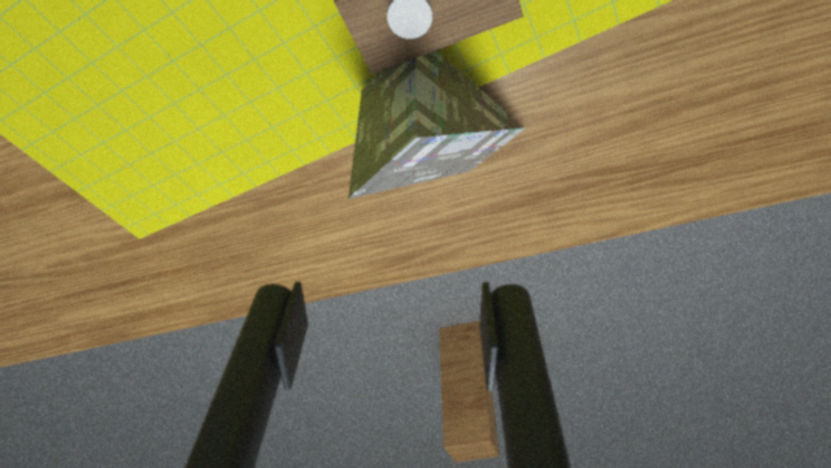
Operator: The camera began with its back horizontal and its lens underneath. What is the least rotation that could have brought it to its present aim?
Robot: 47°
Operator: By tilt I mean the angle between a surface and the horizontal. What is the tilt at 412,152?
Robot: 45°
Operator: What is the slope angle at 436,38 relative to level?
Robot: 0°
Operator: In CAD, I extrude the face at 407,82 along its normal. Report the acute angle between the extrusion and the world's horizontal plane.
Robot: 0°
